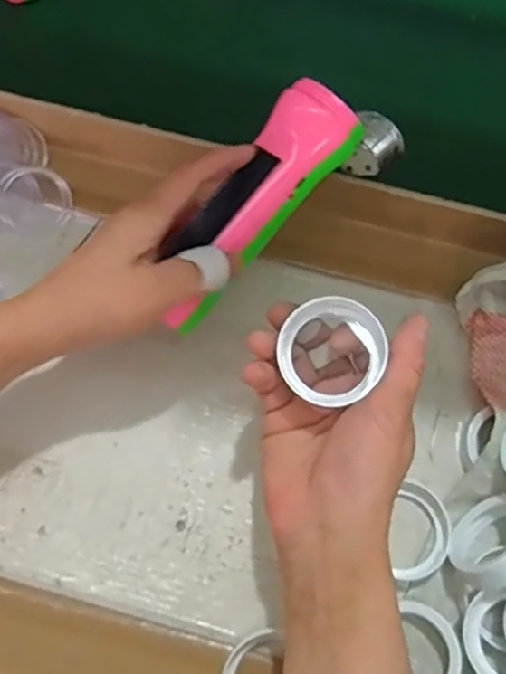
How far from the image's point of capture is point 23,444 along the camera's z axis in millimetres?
422

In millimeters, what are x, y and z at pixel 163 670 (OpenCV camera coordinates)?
(-48, 181, 381)

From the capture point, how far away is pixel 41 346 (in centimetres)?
34.1

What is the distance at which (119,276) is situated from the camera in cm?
34.2

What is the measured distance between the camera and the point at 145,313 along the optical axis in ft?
1.140

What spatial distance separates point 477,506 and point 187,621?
0.178m

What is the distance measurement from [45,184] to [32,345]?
0.605ft

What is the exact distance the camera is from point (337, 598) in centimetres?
30.0

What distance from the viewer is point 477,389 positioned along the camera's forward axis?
41.8 centimetres

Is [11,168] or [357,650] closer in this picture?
[357,650]

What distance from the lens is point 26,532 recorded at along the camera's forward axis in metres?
0.402

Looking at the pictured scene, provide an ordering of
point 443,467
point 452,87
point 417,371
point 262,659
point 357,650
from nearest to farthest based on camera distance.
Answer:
point 357,650 → point 417,371 → point 262,659 → point 443,467 → point 452,87

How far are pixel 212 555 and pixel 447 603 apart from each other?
0.137 m

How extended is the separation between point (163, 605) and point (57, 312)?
0.176m

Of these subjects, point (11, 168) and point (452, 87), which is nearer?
point (11, 168)

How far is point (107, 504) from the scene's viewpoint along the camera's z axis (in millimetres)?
405

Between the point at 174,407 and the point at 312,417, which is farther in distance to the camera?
the point at 174,407

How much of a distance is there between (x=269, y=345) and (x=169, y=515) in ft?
0.441

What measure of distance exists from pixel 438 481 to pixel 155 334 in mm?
199

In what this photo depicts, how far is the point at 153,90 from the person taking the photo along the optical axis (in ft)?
1.658

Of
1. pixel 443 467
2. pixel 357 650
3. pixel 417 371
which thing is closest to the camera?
pixel 357 650

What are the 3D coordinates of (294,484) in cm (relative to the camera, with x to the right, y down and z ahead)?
(2.0, 6.9, 32.1)

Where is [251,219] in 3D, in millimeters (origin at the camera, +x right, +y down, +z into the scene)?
(-1, -66, 376)
